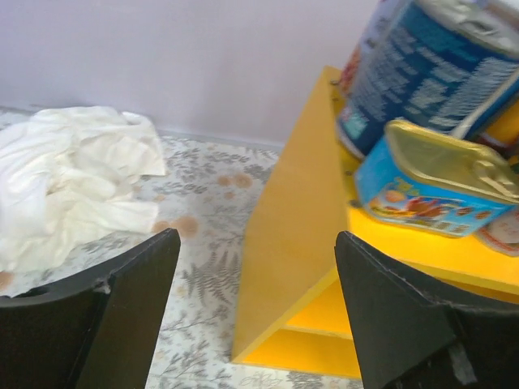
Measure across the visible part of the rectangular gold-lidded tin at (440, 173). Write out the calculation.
Physical span ≈ 6.5 cm
Opposite edges: (424, 228), (452, 138)
Apparent span = √((452 − 424)² + (228 − 138)²) = 94 px
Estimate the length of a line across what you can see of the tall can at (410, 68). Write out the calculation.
Physical span ≈ 7.7 cm
Opposite edges: (382, 41), (463, 119)
Apparent span = √((463 − 382)² + (119 − 41)²) = 112 px
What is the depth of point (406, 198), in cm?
19.6
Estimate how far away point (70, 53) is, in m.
0.56
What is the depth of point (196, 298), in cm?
49.7
